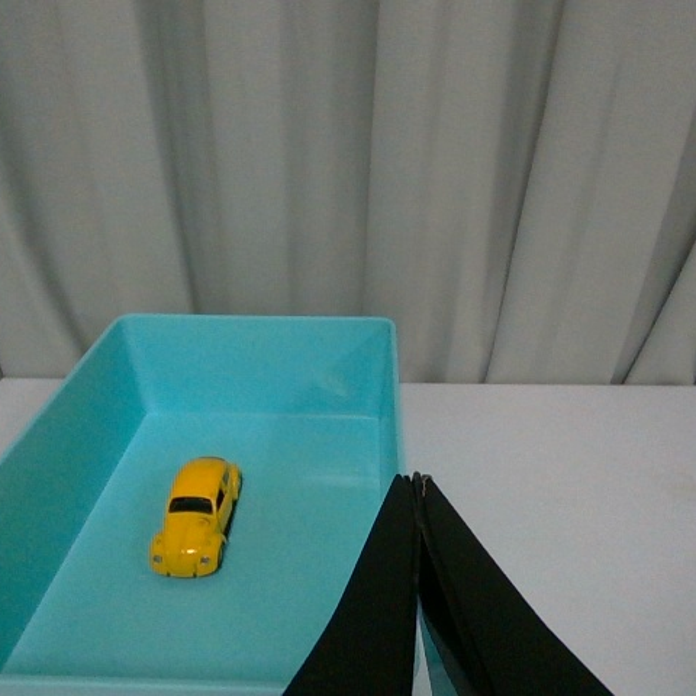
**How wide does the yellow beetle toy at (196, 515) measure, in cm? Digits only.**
4.3

